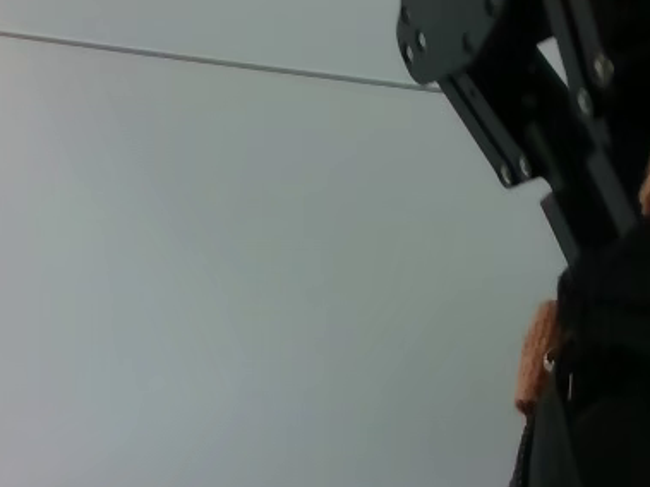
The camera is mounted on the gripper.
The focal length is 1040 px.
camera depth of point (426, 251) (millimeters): 520
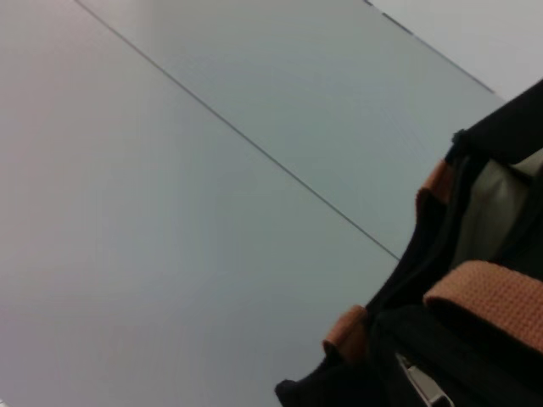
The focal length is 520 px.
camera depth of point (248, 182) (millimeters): 571
